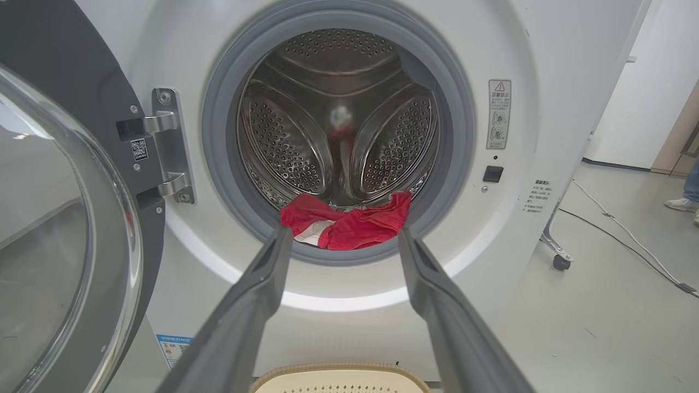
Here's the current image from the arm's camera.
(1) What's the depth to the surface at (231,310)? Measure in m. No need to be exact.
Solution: 0.07
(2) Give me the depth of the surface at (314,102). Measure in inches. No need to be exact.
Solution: 24
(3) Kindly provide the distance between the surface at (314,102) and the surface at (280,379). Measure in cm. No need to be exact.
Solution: 54
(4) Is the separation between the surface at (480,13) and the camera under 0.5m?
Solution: yes
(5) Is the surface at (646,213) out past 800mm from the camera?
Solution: yes
